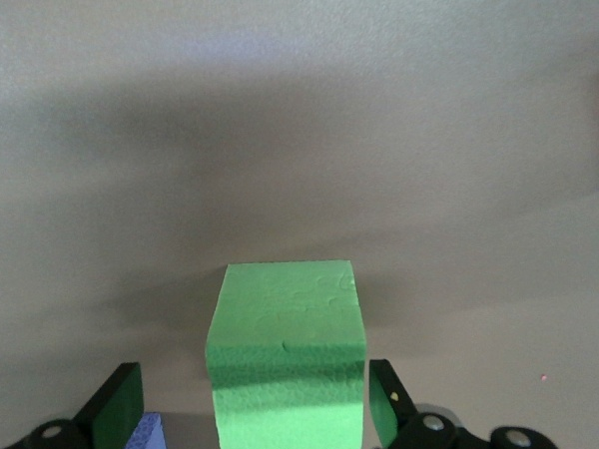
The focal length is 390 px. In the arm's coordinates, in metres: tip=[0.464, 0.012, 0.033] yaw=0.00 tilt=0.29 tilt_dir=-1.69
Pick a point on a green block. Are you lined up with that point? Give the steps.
Green block: at (290, 383)
Where the gripper would land: (256, 365)
Error right in the picture ~ 0.014 m
Error up in the picture ~ 0.012 m (as if seen from straight overhead; perspective puts the point's pixel below the landing spot)
Picture right, in the arm's axes = (cos(yaw), sin(yaw)) = (cos(0.00), sin(0.00)) = (1.000, 0.000)
Picture up, in the arm's axes = (-sin(yaw), cos(yaw)) = (0.000, 1.000)
Move = error right * picture right + error up * picture up = 0.014 * (1.000, 0.000) + 0.012 * (0.000, 1.000) = (0.014, 0.012) m
New position = tip + move = (0.464, 0.012) + (0.014, 0.012) = (0.478, 0.024) m
Length of the move = sqrt(0.014**2 + 0.012**2) = 0.018 m
Lined up (within 0.02 m)? 0.018 < 0.02, so yes
